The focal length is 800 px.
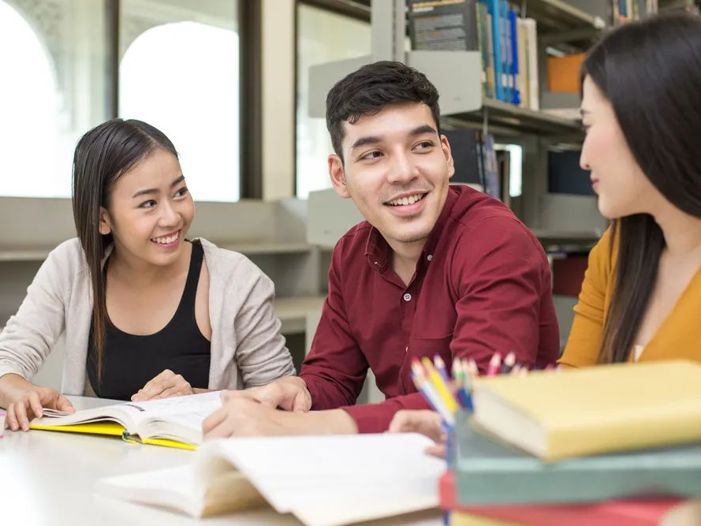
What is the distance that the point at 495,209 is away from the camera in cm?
134

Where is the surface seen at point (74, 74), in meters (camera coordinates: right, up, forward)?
(-1.35, 0.92, 3.89)

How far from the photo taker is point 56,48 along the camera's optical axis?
3.82m

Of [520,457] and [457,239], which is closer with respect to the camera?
[520,457]

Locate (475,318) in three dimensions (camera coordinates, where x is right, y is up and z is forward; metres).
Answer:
(0.18, -0.08, 1.15)

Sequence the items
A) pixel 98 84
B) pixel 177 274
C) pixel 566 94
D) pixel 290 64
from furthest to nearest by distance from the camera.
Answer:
pixel 290 64, pixel 98 84, pixel 566 94, pixel 177 274

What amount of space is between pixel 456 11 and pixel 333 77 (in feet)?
1.61

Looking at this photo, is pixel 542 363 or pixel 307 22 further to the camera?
pixel 307 22

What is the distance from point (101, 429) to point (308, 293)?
9.77 ft

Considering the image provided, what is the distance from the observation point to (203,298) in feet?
5.53

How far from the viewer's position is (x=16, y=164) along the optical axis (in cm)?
372

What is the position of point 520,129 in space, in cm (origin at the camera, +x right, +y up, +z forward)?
(76, 60, 359)

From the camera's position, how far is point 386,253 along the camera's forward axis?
4.79ft

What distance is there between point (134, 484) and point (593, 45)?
70cm

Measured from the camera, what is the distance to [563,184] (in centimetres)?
385

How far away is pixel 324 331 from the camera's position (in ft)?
4.96

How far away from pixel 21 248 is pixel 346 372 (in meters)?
2.21

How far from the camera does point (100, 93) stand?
13.1 feet

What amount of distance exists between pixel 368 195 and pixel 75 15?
3059 mm

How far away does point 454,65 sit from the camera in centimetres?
243

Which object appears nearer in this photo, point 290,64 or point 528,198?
point 528,198

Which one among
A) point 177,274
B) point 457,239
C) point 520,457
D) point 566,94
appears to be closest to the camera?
point 520,457

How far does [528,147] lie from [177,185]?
2446mm
